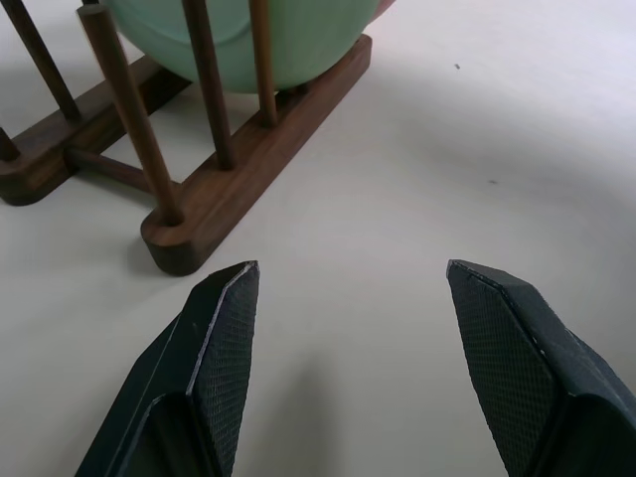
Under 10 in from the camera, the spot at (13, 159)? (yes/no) yes
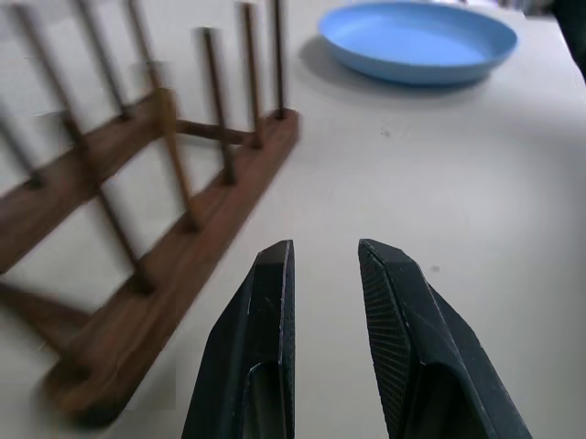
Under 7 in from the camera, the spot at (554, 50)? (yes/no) no
